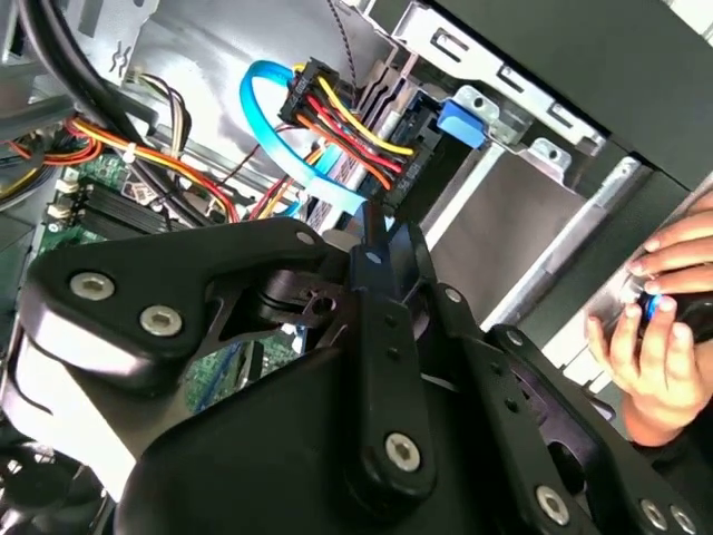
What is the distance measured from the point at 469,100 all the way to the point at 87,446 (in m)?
0.146

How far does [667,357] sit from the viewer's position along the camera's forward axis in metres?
0.356

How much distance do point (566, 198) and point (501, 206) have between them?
63 mm

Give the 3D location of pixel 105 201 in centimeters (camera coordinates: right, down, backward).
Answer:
(-17.4, -4.5, -30.4)

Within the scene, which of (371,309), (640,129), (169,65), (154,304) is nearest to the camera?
(154,304)

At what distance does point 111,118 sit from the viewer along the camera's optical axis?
0.680ft

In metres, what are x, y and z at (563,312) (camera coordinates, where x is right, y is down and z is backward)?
(0.085, 0.019, -0.180)

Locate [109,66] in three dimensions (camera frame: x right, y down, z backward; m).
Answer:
(-0.130, -0.105, -0.230)

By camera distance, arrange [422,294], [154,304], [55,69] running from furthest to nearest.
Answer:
[55,69]
[422,294]
[154,304]

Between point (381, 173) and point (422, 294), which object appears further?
point (381, 173)

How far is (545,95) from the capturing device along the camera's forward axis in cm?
14.3

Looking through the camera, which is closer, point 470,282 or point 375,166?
point 375,166

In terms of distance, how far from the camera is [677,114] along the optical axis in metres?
0.145

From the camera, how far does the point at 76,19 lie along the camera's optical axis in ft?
0.718

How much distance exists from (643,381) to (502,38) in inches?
14.29

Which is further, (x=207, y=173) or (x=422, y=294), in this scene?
(x=207, y=173)

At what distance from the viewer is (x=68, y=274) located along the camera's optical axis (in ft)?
0.227

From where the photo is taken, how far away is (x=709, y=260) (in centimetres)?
33.3

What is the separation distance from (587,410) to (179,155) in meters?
0.234

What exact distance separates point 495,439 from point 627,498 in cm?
2.9

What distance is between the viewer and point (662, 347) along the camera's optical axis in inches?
14.01

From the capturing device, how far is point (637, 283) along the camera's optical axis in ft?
1.263

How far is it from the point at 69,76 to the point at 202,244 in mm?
147
